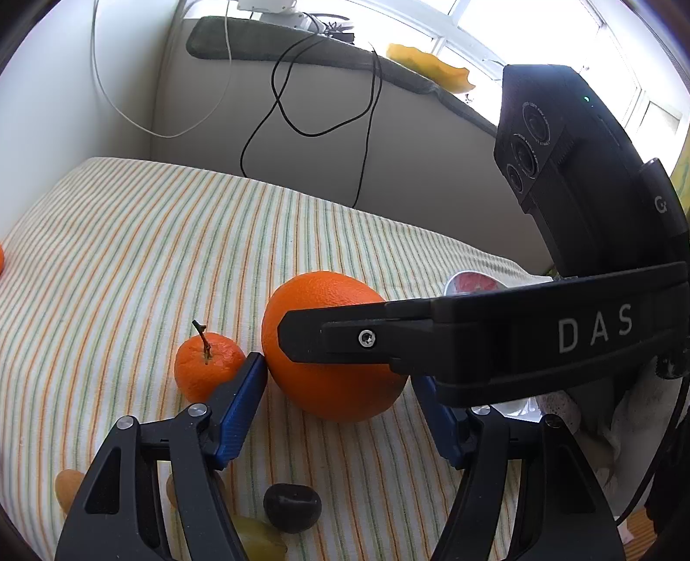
1. Which is further into the scene, the small stemmed mandarin at pixel (207,364) or the dark plum at pixel (292,507)?
the small stemmed mandarin
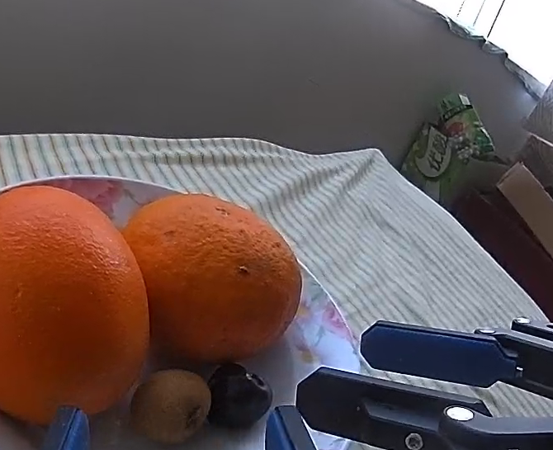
2. Which is further into the scene, the spot at (273,70) or the small brown fruit at pixel (172,405)?
the spot at (273,70)
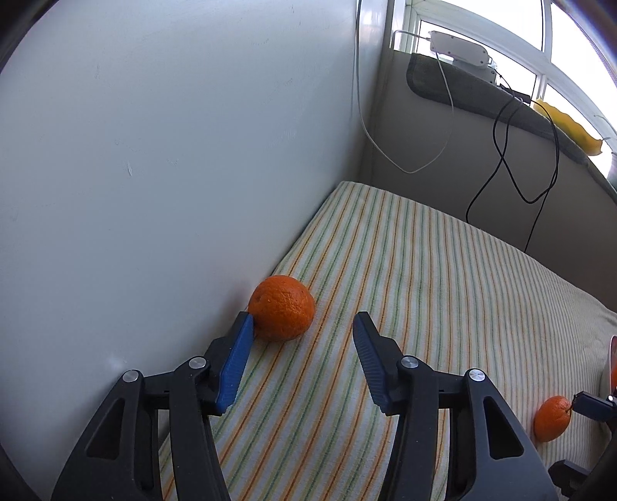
3. Which is further into the scene, the spot at (504,214) or the white wall at pixel (154,154)?
the spot at (504,214)
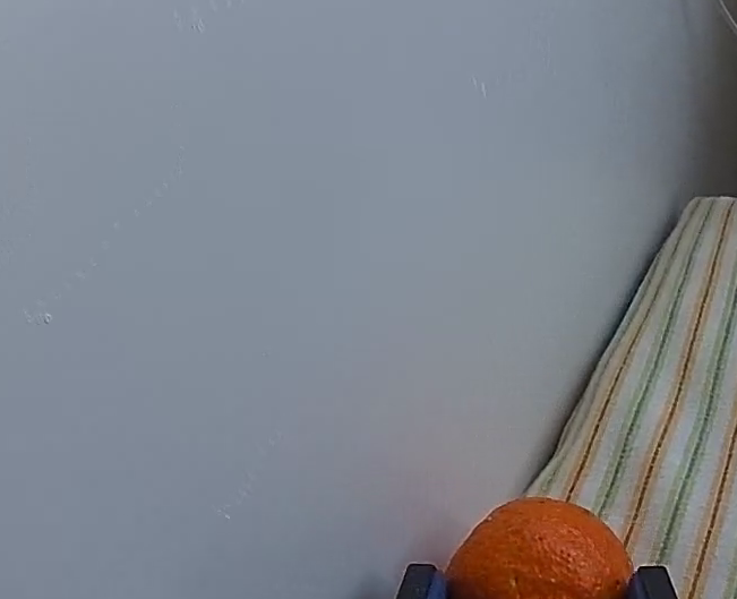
4. Which is further into the scene, the white wall at pixel (99,130) or the spot at (353,144)?
the spot at (353,144)
